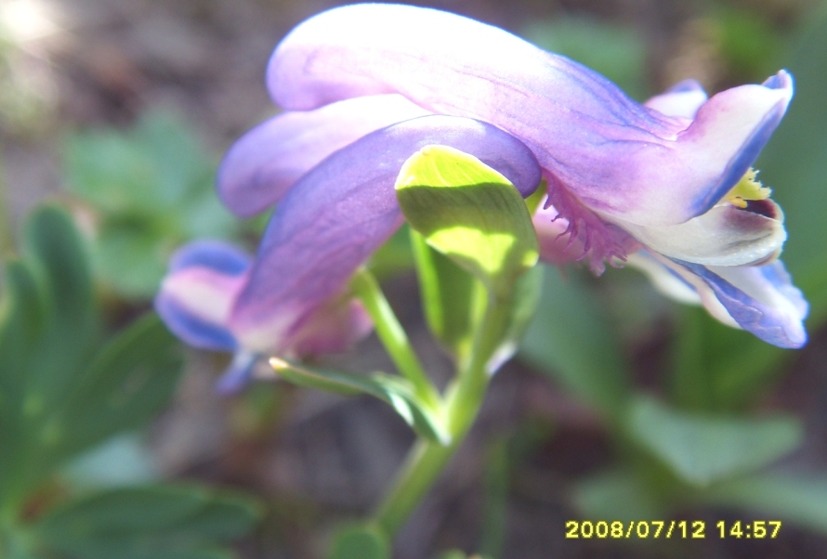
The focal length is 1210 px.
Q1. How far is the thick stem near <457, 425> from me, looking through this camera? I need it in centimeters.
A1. Approximately 6.1 cm.

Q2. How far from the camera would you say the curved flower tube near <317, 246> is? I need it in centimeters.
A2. Approximately 5.3 cm.

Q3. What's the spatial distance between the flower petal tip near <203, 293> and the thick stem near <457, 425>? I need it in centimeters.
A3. Approximately 1.4 cm.

